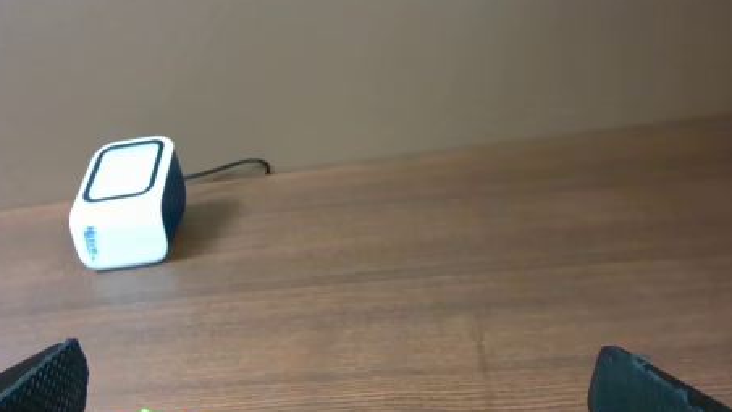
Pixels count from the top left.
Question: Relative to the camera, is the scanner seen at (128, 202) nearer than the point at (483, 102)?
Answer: Yes.

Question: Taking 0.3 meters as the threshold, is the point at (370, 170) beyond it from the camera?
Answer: Yes.

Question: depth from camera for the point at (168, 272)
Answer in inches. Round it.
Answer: About 19 inches from the camera.

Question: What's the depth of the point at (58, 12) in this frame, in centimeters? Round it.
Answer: Estimated at 54 centimeters.

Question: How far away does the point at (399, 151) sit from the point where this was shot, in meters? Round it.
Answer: It's roughly 0.64 meters from the lens.

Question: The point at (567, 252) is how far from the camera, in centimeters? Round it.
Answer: The point at (567, 252) sits about 43 centimeters away.

